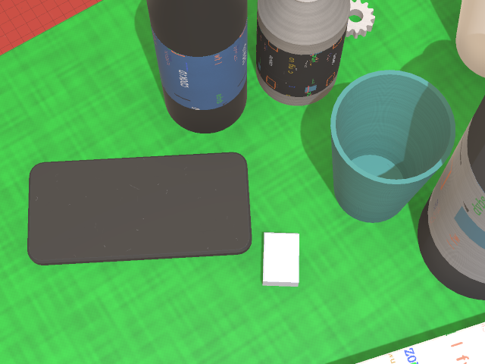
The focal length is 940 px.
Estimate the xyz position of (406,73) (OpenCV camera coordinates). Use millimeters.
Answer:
(100, -66, 574)

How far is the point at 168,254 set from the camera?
0.636 m

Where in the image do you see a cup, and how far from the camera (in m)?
(387, 142), 0.645 m

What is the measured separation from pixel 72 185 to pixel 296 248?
0.161 meters

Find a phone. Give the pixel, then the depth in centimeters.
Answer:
(139, 208), 64.7 centimeters

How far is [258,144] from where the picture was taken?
2.206ft

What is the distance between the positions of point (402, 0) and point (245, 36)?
0.179 meters

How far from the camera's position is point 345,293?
0.634m

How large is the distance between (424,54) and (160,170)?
214 mm

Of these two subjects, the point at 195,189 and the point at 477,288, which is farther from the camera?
the point at 195,189

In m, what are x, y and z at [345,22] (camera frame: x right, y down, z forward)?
(0.066, -0.102, 0.604)

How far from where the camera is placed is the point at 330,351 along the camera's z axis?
0.620 metres

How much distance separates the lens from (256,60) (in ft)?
2.207

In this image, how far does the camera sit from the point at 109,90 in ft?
2.256

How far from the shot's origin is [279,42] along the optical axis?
60.4 centimetres

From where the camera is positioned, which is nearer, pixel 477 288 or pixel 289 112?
pixel 477 288

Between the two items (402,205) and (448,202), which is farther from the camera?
(402,205)

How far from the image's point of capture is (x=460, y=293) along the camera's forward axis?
0.630 meters
